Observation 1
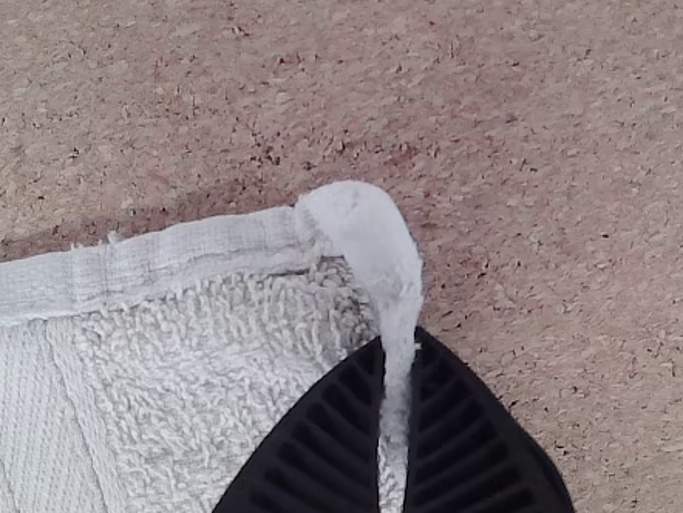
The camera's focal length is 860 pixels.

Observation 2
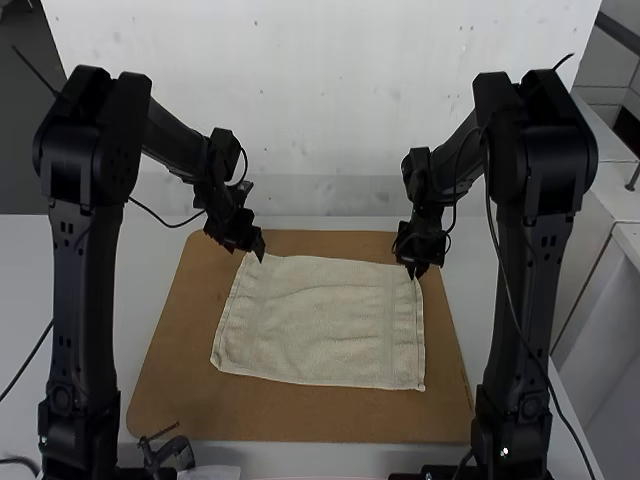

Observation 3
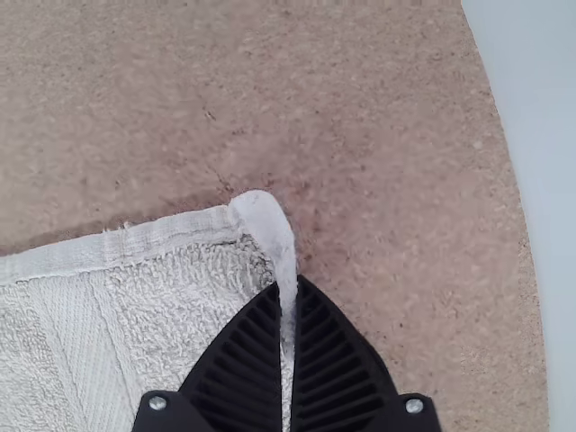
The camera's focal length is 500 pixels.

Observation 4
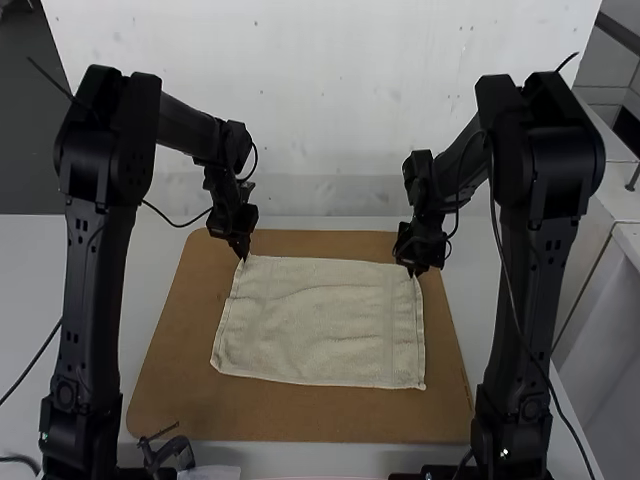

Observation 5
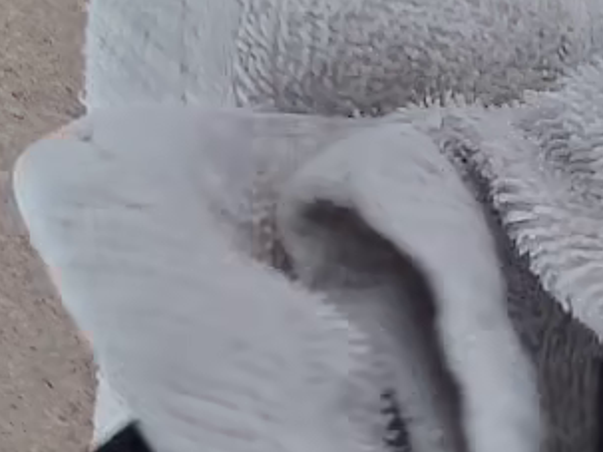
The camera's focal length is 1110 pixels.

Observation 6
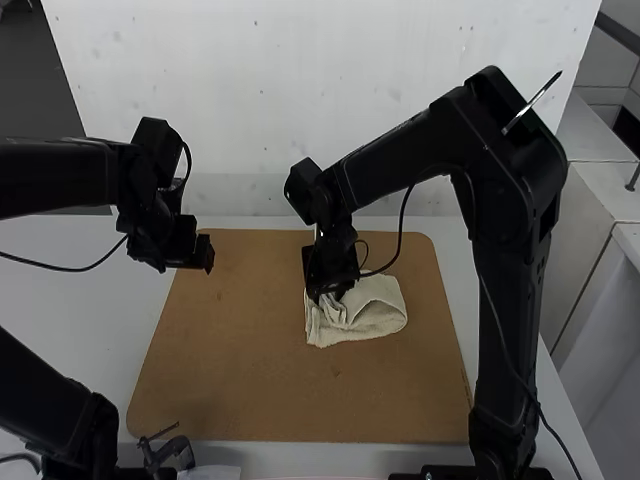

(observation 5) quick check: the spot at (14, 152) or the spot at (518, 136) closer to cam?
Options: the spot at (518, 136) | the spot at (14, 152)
the spot at (518, 136)
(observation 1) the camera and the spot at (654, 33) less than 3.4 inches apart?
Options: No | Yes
No
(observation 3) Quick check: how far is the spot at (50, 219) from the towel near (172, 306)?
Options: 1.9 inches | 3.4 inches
1.9 inches
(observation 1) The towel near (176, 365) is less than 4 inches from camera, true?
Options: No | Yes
No
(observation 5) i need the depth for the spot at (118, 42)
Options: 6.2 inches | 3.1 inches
6.2 inches
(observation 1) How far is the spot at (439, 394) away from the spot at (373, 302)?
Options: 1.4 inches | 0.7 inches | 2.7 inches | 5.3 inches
0.7 inches
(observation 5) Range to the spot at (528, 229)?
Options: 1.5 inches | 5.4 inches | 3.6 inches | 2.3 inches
5.4 inches
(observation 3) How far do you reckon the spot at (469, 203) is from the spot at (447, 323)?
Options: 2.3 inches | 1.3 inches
1.3 inches
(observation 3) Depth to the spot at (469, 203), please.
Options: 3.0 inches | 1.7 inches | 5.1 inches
5.1 inches
